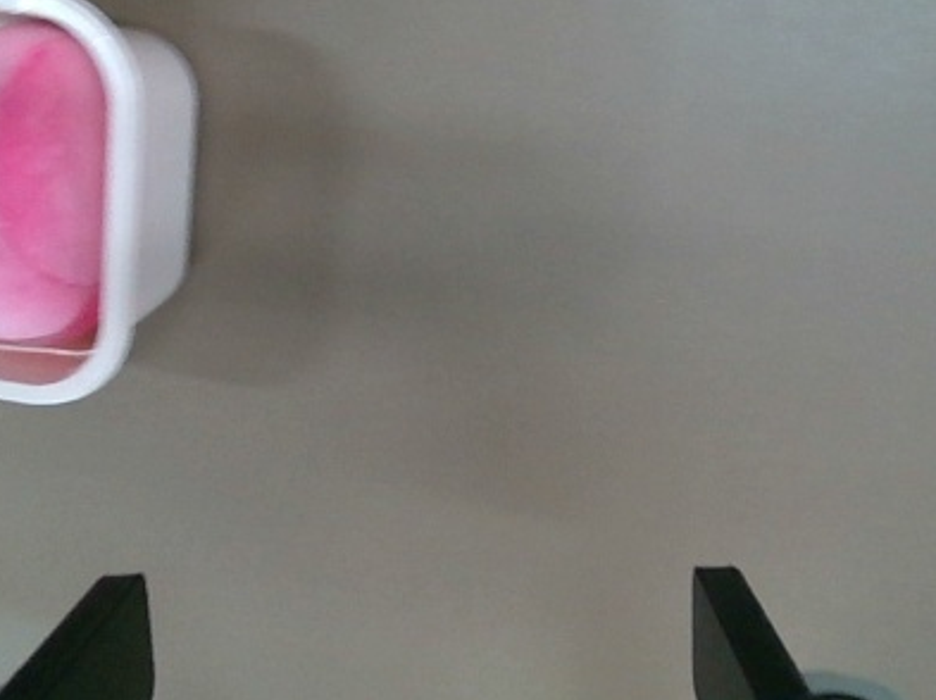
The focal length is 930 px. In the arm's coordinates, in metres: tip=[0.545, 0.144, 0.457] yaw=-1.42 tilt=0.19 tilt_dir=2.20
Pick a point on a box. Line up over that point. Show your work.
Box: at (148, 191)
Going straight down, the gripper lands at: (578, 201)
Error right in the picture ≈ -0.244 m
Error up in the picture ≈ 0.019 m
Picture right, in the arm's axes = (cos(yaw), sin(yaw)) = (cos(-1.42), sin(-1.42)) = (0.150, -0.989)
Picture up, in the arm's axes = (-sin(yaw), cos(yaw)) = (0.989, 0.150)
Move = error right * picture right + error up * picture up = -0.244 * (0.150, -0.989) + 0.019 * (0.989, 0.150) = (-0.018, 0.244) m
Target = tip + move = (0.545, 0.144) + (-0.018, 0.244) = (0.527, 0.388) m
Distance to move = sqrt((-0.018)^2 + 0.244^2) = 0.245 m
Already lined up (within 0.02 m)? 0.245 >= 0.02, so no
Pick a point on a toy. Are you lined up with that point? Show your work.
Toy: at (5, 191)
Going straight down, the gripper lands at: (578, 201)
Error right in the picture ≈ -0.309 m
Error up in the picture ≈ 0.024 m
Picture right, in the arm's axes = (cos(yaw), sin(yaw)) = (cos(-1.42), sin(-1.42)) = (0.150, -0.989)
Picture up, in the arm's axes = (-sin(yaw), cos(yaw)) = (0.989, 0.150)
Move = error right * picture right + error up * picture up = -0.309 * (0.150, -0.989) + 0.024 * (0.989, 0.150) = (-0.023, 0.309) m
Target = tip + move = (0.545, 0.144) + (-0.023, 0.309) = (0.522, 0.453) m
Distance to move = sqrt((-0.023)^2 + 0.309^2) = 0.310 m
Lined up (within 0.02 m)? 0.310 >= 0.02, so no
